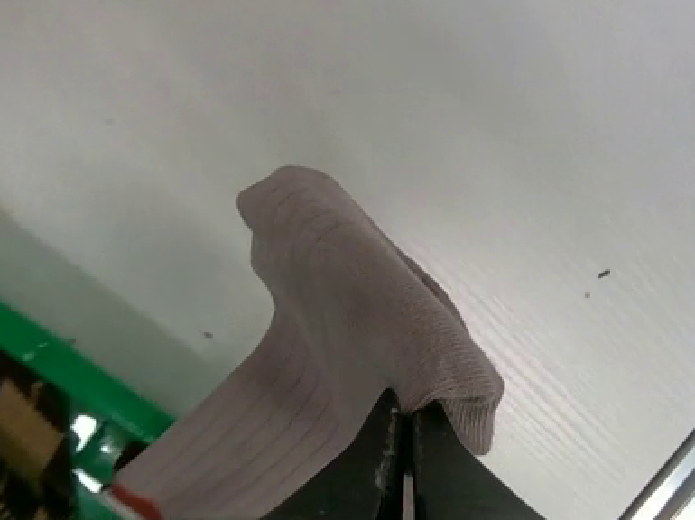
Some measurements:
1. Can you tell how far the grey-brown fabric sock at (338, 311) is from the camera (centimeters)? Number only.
16.5
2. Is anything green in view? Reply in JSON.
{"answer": "yes"}
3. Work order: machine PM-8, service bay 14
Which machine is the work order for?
The work order is for machine PM-8.
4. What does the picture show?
A dark gripper holds a piece of ribbed, grey-brown fabric over a pale surface, with a green edge at the lower left.
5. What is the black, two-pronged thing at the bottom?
A gripper's jaws
